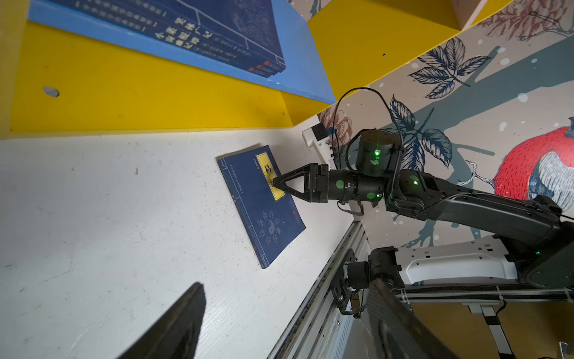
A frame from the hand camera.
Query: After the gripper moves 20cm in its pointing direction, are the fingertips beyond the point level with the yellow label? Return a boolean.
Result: False
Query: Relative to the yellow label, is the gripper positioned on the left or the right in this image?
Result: Right
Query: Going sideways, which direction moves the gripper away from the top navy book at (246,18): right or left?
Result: Right
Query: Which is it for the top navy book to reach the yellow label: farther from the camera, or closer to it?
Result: Farther
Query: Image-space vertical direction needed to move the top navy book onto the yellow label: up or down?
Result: Down
